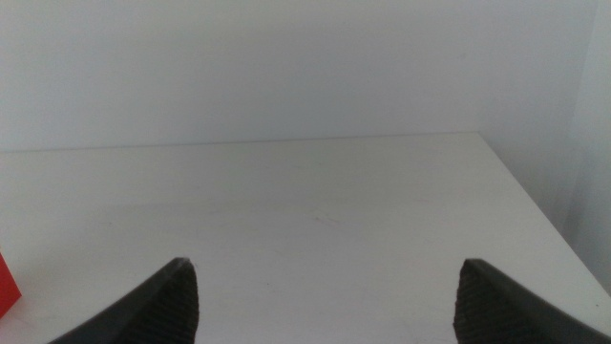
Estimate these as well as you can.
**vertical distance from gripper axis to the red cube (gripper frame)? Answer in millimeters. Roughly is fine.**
The red cube is 149 mm down.

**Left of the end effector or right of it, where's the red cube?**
It's left for the red cube.

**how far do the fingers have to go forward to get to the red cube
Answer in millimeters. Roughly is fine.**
That'd be 203 mm.

